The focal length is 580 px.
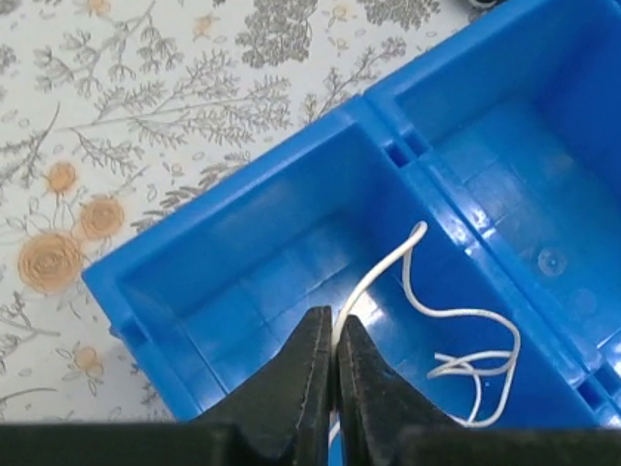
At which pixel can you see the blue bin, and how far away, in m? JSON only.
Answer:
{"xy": [249, 184], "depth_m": 0.263}

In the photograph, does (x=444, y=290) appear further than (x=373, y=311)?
No

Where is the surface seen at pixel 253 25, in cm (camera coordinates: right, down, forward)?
(-4.0, -14.7, 41.9)

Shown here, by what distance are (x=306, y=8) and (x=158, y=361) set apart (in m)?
0.288

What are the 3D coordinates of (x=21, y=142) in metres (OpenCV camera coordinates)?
(-0.189, -0.059, 0.390)

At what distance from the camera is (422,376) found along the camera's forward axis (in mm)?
345

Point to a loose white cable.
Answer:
(488,354)

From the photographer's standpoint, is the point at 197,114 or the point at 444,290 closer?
the point at 444,290

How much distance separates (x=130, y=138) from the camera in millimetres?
392

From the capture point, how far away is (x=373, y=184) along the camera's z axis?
307 millimetres

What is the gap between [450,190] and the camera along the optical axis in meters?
0.266

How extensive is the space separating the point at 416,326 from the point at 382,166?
11.9cm

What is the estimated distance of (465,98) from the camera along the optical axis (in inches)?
13.50

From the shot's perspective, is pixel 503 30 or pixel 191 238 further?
pixel 503 30

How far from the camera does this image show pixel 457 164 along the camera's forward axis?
1.271 feet

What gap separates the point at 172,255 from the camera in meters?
0.267

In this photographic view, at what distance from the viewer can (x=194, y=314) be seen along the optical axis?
0.355 metres

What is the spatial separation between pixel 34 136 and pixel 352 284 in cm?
23.1

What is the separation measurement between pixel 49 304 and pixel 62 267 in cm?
2.4
